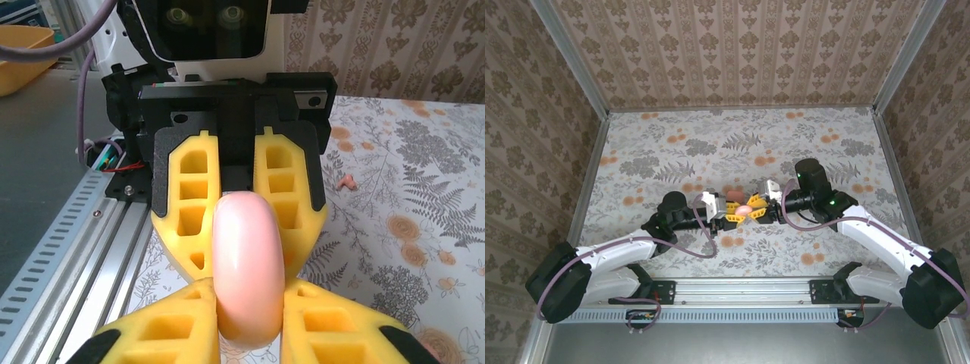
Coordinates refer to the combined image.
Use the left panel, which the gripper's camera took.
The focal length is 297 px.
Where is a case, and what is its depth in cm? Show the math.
Pixel: (249, 265)
Edge pixels: (245, 191), (251, 347)
Span in pixels = sqrt((251 - 245)^2 + (347 - 191)^2) = 156 px
Physical span ≈ 4.3 cm
Depth = focal length * physical span / span in pixels = 297 * 4.3 / 156 = 8.2 cm
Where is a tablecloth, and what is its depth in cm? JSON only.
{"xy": [371, 208], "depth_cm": 40.7}
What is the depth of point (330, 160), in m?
0.481
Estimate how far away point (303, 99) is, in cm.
14.8
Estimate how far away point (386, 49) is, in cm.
63.9
